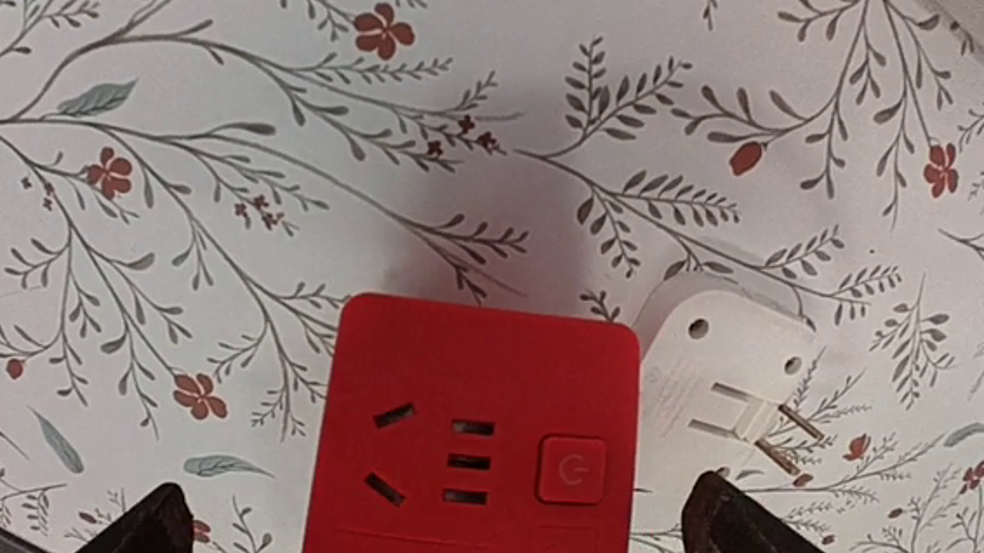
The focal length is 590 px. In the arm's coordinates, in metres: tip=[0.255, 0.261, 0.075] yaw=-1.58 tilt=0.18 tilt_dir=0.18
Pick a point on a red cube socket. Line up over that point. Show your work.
Red cube socket: pixel (472, 487)
Where the gripper would land: (437, 518)
Error right in the image ≈ 0.006 m
Error up in the image ≈ 0.003 m
Image right, in the arm's axes = (cos(yaw), sin(yaw)) = (cos(-1.58), sin(-1.58)) = (-0.009, -1.000)
Image up, in the arm's axes = (-sin(yaw), cos(yaw)) = (1.000, -0.009)
Move = error right × image right + error up × image up = 0.006 × (-0.009, -1.000) + 0.003 × (1.000, -0.009) = (0.003, -0.006) m
Goal = tip + move = (0.255, 0.261) + (0.003, -0.006) = (0.258, 0.255) m
Length of the move = √(0.003² + (-0.006)²) = 0.007 m
Lined up already (within 0.02 m)? 0.007 < 0.02, so yes
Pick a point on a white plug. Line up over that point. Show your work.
White plug: pixel (727, 357)
Where the gripper would land: (437, 518)
Error right in the image ≈ 0.077 m
Error up in the image ≈ -0.001 m
Image right, in the arm's axes = (cos(yaw), sin(yaw)) = (cos(-1.58), sin(-1.58)) = (-0.009, -1.000)
Image up, in the arm's axes = (-sin(yaw), cos(yaw)) = (1.000, -0.009)
Move = error right × image right + error up × image up = 0.077 × (-0.009, -1.000) + (-0.001) × (1.000, -0.009) = (-0.002, -0.077) m
Goal = tip + move = (0.255, 0.261) + (-0.002, -0.077) = (0.253, 0.184) m
Length of the move = √((-0.002)² + (-0.077)²) = 0.077 m
Lined up already (within 0.02 m)? 0.077 ≥ 0.02, so no
